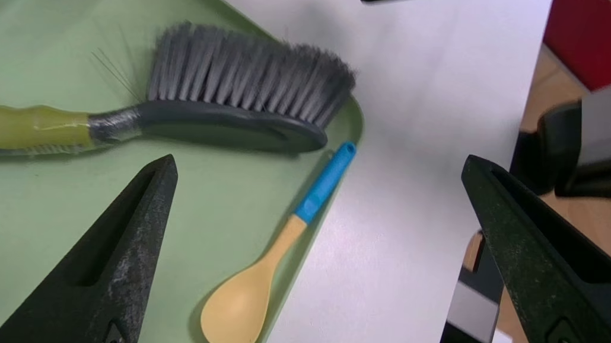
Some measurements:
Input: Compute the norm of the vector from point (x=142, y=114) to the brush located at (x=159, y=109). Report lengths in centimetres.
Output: Estimated: 1.1 cm.
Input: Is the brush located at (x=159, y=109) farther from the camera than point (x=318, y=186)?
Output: No
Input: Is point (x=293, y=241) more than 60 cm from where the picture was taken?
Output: No
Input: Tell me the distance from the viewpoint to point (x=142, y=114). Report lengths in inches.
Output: Approximately 9.3 in.
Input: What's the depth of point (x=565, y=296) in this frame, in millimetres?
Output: I'd estimate 77 mm.
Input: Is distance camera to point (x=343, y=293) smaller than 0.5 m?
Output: Yes
